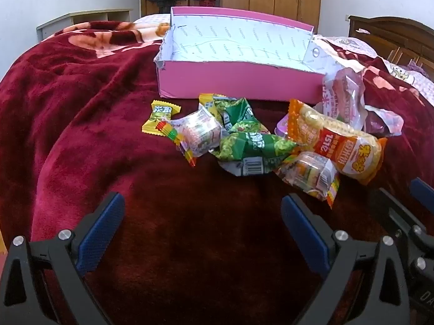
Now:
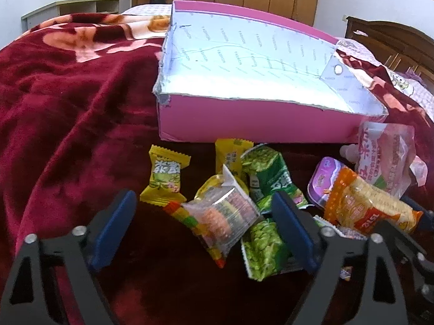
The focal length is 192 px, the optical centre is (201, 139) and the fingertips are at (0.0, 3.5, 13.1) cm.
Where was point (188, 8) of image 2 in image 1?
[183, 12]
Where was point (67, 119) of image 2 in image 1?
[93, 88]
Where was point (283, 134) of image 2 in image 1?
[253, 92]
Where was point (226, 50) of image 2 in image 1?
[216, 43]
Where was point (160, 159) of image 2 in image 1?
[158, 105]
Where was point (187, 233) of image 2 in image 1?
[172, 148]
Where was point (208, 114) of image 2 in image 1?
[191, 75]
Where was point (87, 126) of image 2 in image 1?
[109, 91]
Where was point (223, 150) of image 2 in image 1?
[204, 101]
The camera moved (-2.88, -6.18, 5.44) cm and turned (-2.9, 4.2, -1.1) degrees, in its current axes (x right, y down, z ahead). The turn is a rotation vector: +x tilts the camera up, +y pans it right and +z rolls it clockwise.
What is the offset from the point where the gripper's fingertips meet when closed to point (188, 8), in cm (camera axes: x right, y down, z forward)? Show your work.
Same point in image 1: (183, 12)
Lens distortion: large, but it mostly cancels out here
Without the rotation = (183, 12) rotated by (2.9, -4.2, 1.1) degrees = (170, -4)
Disparity in x = 170 - 188 = -18 px
Pixels from centre = 170 - 201 = -31 px
Depth = (focal length × move right - pixels from centre × move ahead) / disparity = (192 × (-2.88) - (-31) × 5.44) / (-18) = (-552.96 - (-168.64)) / (-18) = -384.32 / (-18) = 21.4 cm
Right of the camera ≈ -1.8 cm
Down from the camera ≈ -17.6 cm
From the fingertips = (right, down, depth) - fingertips = (-1.8, -17.6, 21.4) - (0.0, 3.5, 13.1) = (-1.8, -21.1, 8.3) cm
Between the fingers? no
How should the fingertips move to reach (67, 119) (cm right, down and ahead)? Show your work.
Same point in image 1: (93, 88)
Lens distortion: too large to triangulate
Depth ≈ 14.8 cm
Right of the camera ≈ -12.6 cm
Down from the camera ≈ -1.9 cm
From the fingertips = (right, down, depth) - fingertips = (-12.6, -1.9, 14.8) - (0.0, 3.5, 13.1) = (-12.6, -5.4, 1.7) cm
Between the fingers? no
